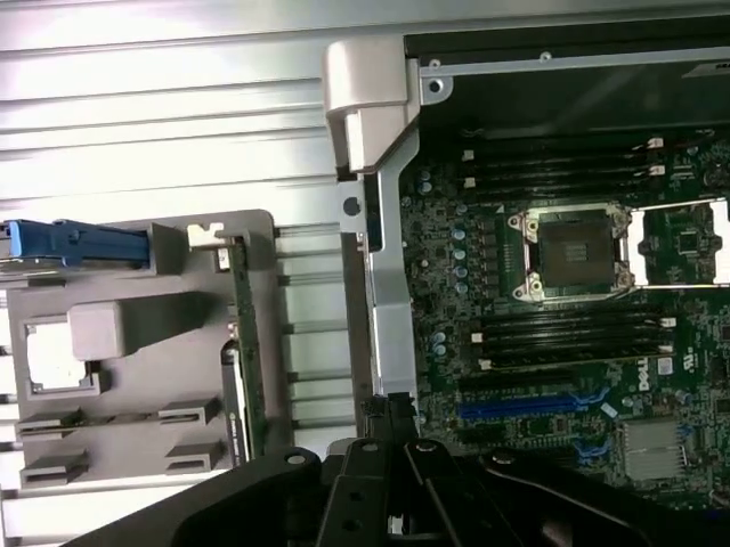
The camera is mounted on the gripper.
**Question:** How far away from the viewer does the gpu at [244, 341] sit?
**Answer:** Estimated at 0.292 metres.

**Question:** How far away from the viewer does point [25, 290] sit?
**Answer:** Estimated at 0.357 metres.

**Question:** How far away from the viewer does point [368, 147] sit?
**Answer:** Estimated at 0.201 metres.

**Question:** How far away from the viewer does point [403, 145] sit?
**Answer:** Estimated at 0.212 metres.

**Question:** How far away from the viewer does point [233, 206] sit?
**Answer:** Estimated at 0.365 metres.

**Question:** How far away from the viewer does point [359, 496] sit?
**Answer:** Estimated at 0.084 metres.

